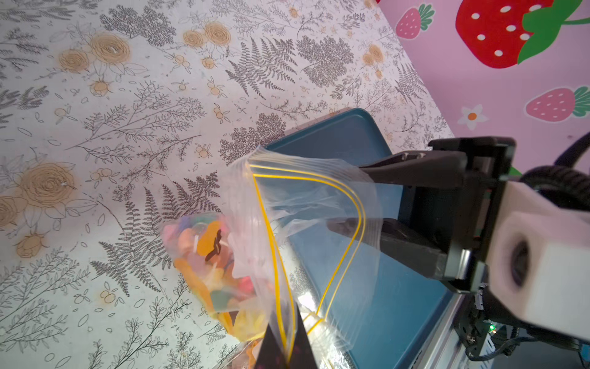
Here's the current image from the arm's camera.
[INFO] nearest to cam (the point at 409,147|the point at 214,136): The point at 214,136.
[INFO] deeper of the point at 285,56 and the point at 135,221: The point at 285,56.
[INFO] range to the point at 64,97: 230 millimetres.
